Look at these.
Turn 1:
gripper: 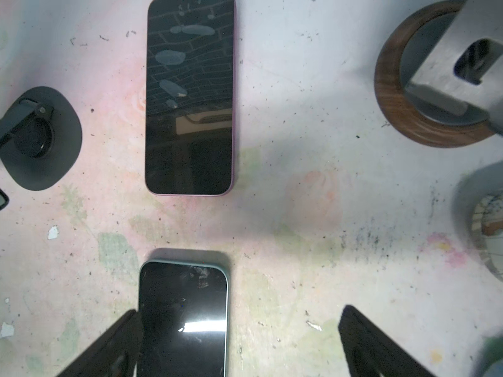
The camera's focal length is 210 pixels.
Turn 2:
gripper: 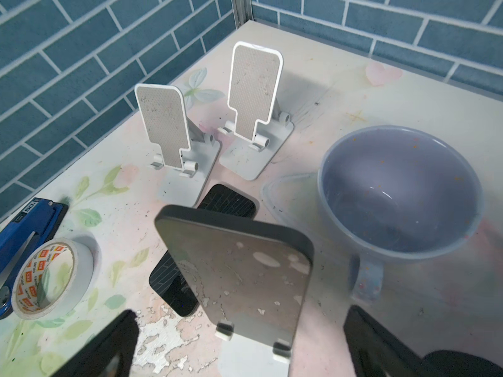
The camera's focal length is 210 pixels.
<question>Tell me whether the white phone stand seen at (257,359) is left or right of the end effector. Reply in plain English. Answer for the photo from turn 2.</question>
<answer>Right, I think.</answer>
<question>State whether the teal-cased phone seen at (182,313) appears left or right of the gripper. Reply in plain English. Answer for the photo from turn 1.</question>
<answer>Left, judging by the image.</answer>
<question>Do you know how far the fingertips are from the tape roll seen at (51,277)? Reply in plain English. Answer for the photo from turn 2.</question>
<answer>Distance is 33.3 cm.</answer>
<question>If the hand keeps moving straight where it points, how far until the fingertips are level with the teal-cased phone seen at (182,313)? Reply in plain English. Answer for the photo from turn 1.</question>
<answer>Approximately 4.6 cm.</answer>
